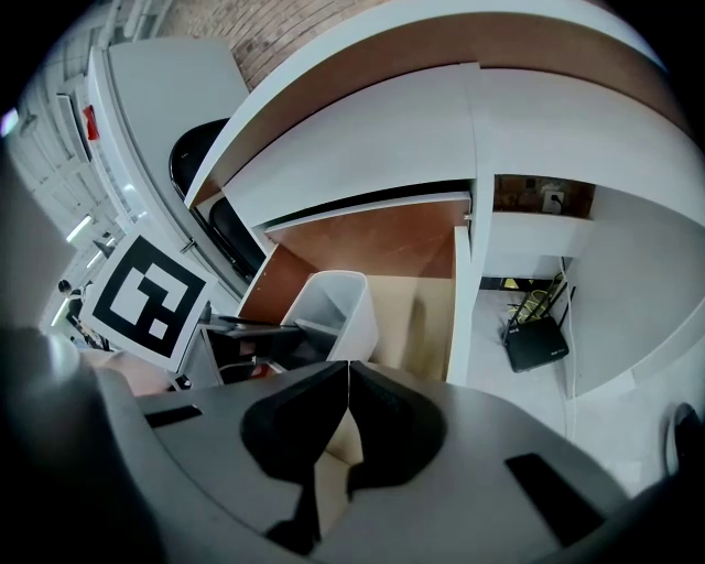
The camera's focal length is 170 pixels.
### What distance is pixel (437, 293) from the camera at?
21.8cm.

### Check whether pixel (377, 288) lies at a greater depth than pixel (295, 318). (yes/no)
Yes.

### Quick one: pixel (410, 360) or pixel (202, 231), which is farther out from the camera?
Pixel (202, 231).

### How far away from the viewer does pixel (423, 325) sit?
21.1cm.

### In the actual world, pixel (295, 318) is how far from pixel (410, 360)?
15.8cm.

